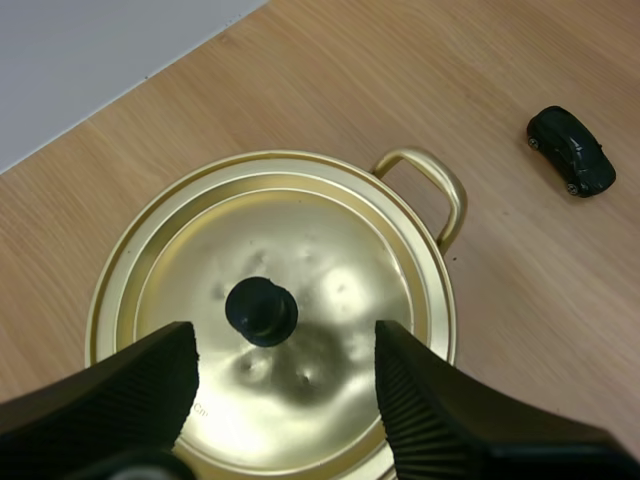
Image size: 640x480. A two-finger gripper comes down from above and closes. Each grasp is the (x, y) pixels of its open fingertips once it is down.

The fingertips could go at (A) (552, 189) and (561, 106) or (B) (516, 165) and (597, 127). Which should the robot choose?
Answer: B

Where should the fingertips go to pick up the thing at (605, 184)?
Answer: [[530, 110], [605, 206]]

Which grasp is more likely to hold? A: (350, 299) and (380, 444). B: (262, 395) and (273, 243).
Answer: B

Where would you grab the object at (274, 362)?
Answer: [[205, 314], [327, 327]]

